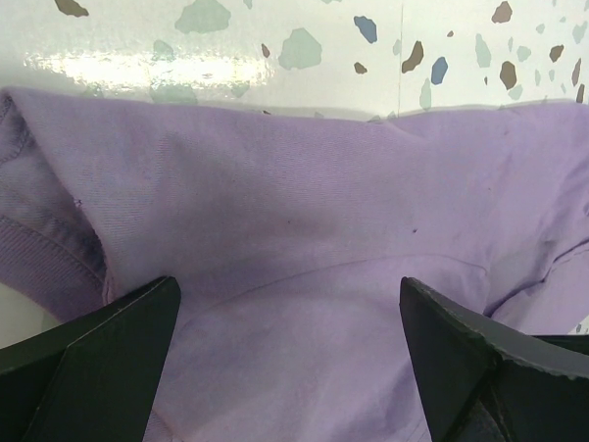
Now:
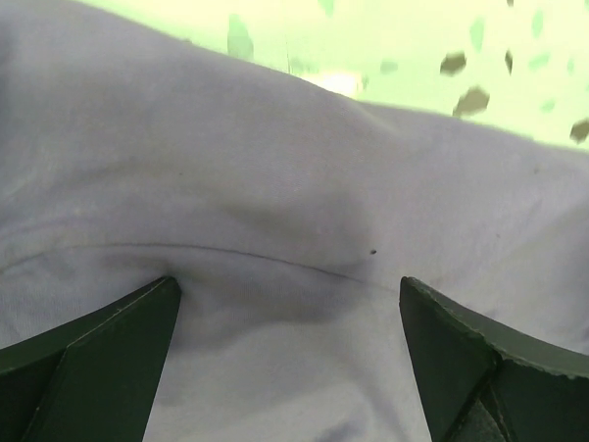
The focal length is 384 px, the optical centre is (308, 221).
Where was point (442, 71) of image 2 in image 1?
out of view
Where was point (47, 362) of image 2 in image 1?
on the gripper
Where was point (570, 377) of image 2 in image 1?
on the gripper
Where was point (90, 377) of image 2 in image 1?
on the gripper
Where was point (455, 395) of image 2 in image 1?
on the gripper
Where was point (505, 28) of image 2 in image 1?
out of view
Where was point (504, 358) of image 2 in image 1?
on the gripper
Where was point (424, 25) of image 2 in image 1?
out of view
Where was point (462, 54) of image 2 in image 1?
out of view
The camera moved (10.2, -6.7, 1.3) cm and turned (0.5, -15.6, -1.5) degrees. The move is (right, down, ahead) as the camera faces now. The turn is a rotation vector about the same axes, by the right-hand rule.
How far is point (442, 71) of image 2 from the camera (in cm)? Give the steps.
Same point in image 1: out of view, so can't triangulate
Estimated depth: about 16.6 cm
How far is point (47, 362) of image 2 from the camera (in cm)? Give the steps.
Same point in image 1: it moves with the camera, so can't triangulate
Estimated depth: about 7.3 cm
